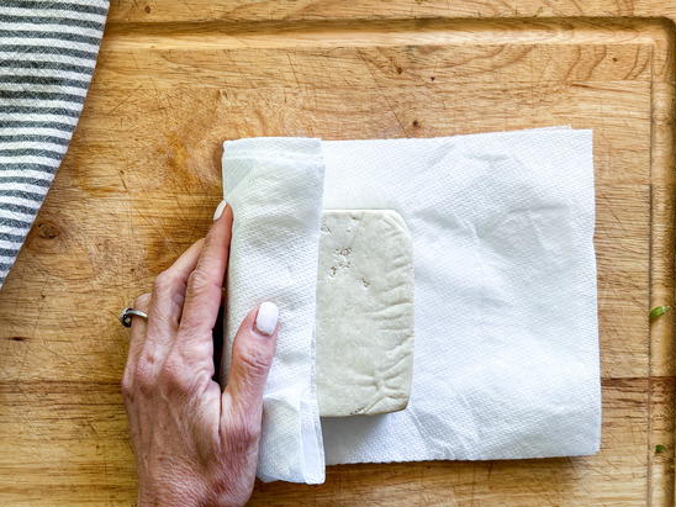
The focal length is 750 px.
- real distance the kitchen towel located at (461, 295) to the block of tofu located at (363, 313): 6.3cm
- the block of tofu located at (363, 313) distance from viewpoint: 38.9cm
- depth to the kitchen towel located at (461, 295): 41.2cm
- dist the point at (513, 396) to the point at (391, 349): 7.9cm
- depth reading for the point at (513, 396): 40.9cm
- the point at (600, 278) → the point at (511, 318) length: 6.1cm
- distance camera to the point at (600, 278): 42.6cm
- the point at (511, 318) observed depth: 41.3cm
